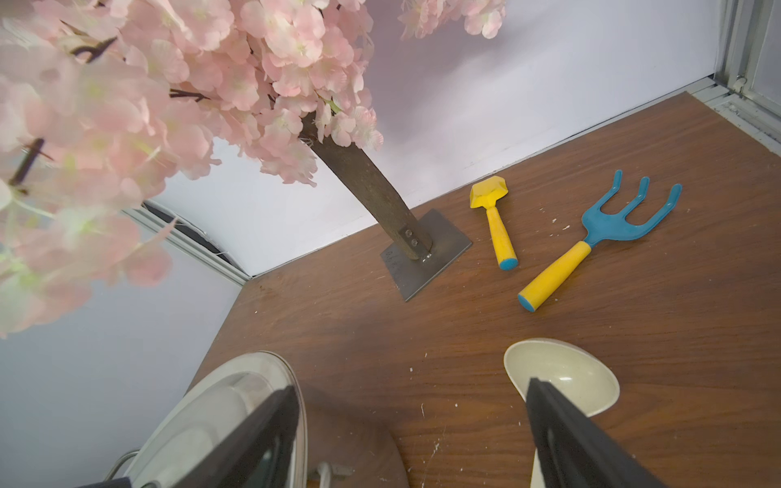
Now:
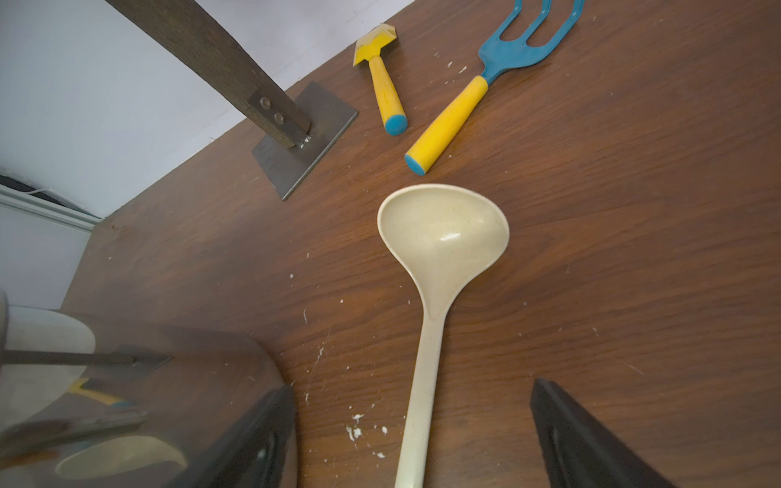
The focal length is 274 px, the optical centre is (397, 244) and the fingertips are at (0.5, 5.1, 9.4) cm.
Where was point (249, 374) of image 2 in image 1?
[370, 449]
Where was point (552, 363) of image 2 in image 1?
out of view
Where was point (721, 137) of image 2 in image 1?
out of view
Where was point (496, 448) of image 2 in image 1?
out of view
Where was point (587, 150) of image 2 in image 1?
[689, 326]
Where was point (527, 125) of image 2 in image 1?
[629, 290]
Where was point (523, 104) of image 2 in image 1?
[624, 270]
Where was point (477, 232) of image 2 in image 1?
[588, 380]
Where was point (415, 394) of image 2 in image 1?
out of view
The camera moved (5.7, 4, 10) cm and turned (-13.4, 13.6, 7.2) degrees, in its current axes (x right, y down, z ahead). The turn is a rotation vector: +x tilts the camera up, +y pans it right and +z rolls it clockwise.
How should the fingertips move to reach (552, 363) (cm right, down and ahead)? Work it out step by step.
Match in image 1: out of view, so can't triangulate
Depth by eye ≈ 16.9 cm
Right of the camera ≈ 9.6 cm
Down from the camera ≈ 6.8 cm
Offset = (right, down, depth) - fingertips = (9.6, 6.8, 16.9) - (0.5, 5.1, 9.4) = (9.1, 1.7, 7.5) cm
Is that point where the fingertips would close? no
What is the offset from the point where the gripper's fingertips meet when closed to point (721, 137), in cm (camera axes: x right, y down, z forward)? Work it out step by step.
Match in image 1: out of view, so can't triangulate
Depth by eye ≈ 16.9 cm
Right of the camera ≈ 20.1 cm
Down from the camera ≈ -6.2 cm
Offset = (right, down, depth) - fingertips = (20.1, -6.2, 16.9) - (0.5, 5.1, 9.4) = (19.6, -11.3, 7.5) cm
Is that point where the fingertips would close? no
